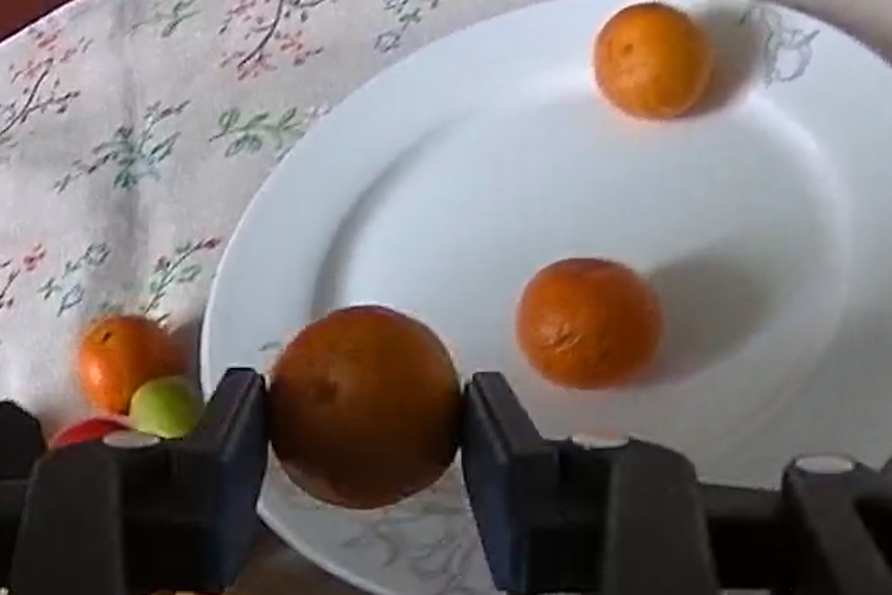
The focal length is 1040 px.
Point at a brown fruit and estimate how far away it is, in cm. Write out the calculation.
Position in the image: (368, 399)
Opposite edges: (365, 307), (365, 507)
Size in the image = 507 - 307 = 200 px
Actual size ≈ 2.7 cm
Depth = focal length * actual size / size in the image = 1040 * 2.7 / 200 = 14.0 cm
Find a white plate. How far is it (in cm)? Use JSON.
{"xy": [793, 223], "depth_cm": 25.2}
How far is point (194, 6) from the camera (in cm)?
42.9
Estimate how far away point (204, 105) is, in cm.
39.4
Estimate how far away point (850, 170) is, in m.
0.25
